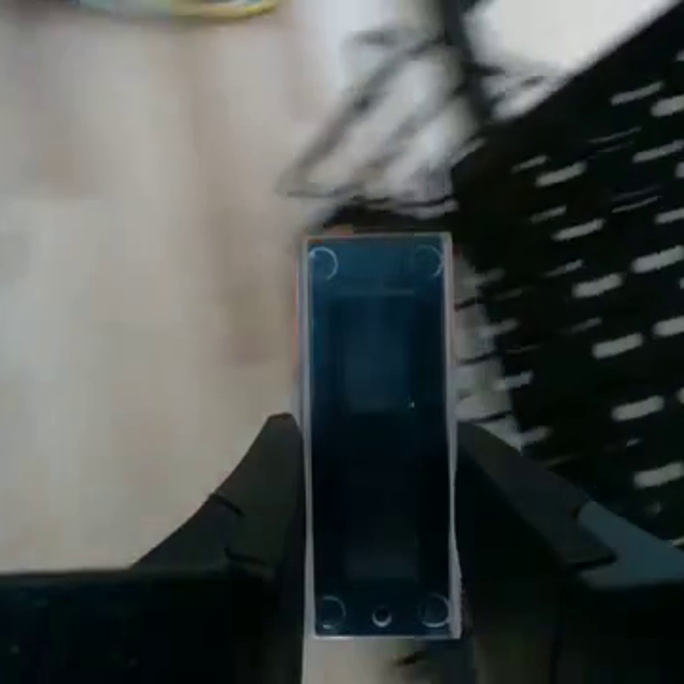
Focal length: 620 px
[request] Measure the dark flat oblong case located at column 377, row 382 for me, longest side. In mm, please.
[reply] Lengthwise, the dark flat oblong case located at column 377, row 382 comes in at around 62 millimetres.
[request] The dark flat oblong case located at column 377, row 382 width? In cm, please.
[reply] To grasp the dark flat oblong case located at column 377, row 382, the gripper must open about 2.4 centimetres.
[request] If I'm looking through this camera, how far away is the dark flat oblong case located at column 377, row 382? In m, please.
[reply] Relative to the camera, the dark flat oblong case located at column 377, row 382 sits at a depth of 0.095 metres.
